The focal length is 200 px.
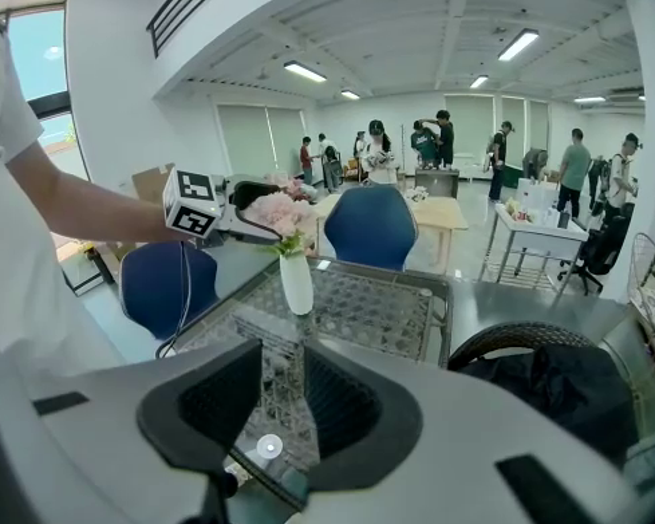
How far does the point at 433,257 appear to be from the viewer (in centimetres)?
234.7

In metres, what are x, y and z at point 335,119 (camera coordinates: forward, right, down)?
(5.208, 0.381, -4.140)

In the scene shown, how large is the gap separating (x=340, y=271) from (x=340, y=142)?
5970 millimetres

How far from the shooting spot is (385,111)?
4744 millimetres

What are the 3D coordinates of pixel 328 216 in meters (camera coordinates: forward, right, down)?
(1.044, 0.010, -0.236)

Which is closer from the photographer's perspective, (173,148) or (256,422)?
(256,422)

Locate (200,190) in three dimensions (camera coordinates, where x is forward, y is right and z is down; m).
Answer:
(0.235, -0.175, -0.098)

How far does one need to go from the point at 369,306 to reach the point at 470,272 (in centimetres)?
198.4

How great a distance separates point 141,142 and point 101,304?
235.6cm

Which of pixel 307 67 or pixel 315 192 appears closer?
pixel 307 67

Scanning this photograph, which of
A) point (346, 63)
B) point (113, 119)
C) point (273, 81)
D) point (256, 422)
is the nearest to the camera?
point (256, 422)

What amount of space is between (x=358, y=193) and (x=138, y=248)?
1072mm

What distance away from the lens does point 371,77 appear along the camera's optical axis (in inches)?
140.38

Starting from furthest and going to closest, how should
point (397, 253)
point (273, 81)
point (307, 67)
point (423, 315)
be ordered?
point (273, 81) > point (307, 67) > point (397, 253) > point (423, 315)

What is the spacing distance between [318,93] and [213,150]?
11.822 ft

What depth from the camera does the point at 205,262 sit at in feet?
2.769

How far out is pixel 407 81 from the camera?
12.436ft

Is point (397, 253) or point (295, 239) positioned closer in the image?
point (295, 239)

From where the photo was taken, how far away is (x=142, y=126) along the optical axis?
177.1cm

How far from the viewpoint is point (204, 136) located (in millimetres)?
2719

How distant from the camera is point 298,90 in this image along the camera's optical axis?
4119 mm

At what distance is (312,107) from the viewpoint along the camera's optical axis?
210.47 inches

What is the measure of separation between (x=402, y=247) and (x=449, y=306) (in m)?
0.480
